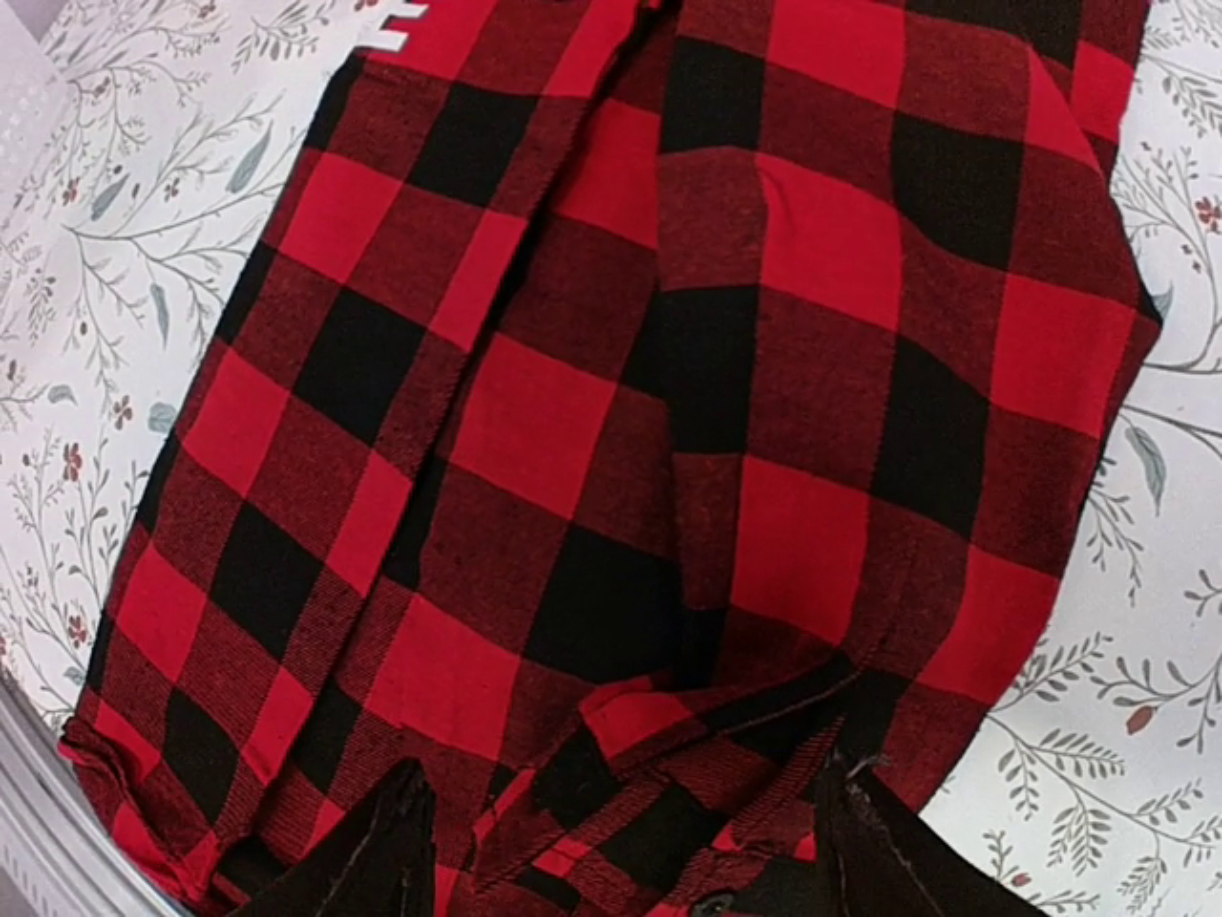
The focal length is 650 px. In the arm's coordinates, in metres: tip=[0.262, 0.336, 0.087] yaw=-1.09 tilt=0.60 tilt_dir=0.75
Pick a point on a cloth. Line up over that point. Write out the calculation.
Cloth: at (631, 457)
Spot straight below the gripper: (660, 714)
Error right in the picture ≈ -0.008 m
Error up in the picture ≈ 0.062 m
Picture right, in the arm's axes = (cos(yaw), sin(yaw)) = (cos(-1.09), sin(-1.09)) = (0.462, -0.887)
Picture up, in the arm's axes = (-sin(yaw), cos(yaw)) = (0.887, 0.462)
Move = error right · picture right + error up · picture up = -0.008 · (0.462, -0.887) + 0.062 · (0.887, 0.462) = (0.051, 0.036) m
Goal = tip + move = (0.262, 0.336) + (0.051, 0.036) = (0.313, 0.372) m
Length of the move = √(0.051² + 0.036²) = 0.062 m
Lined up before moving (within 0.02 m)? 0.062 ≥ 0.02, so no
